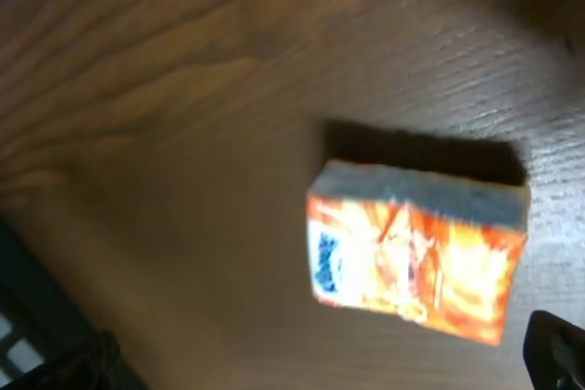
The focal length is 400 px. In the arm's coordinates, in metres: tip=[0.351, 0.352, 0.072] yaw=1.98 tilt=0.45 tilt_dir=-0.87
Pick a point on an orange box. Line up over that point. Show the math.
Orange box: at (418, 265)
Going straight down, the gripper lands at: (377, 243)
Gap right in the image ≈ 0.014 m
Gap up in the image ≈ -0.005 m
Image right, in the arm's axes = (cos(yaw), sin(yaw)) = (cos(1.98), sin(1.98)) = (-0.398, 0.917)
Image up, in the arm's axes = (-sin(yaw), cos(yaw)) = (-0.917, -0.398)
Move = gap right × image right + gap up × image up = 0.014 × (-0.398, 0.917) + (-0.005) × (-0.917, -0.398) = (-0.001, 0.015) m
Goal = tip + move = (0.351, 0.352) + (-0.001, 0.015) = (0.350, 0.367) m
Distance to move = √((-0.001)² + 0.015²) = 0.015 m
Lined up already (within 0.02 m)? 0.015 < 0.02, so yes
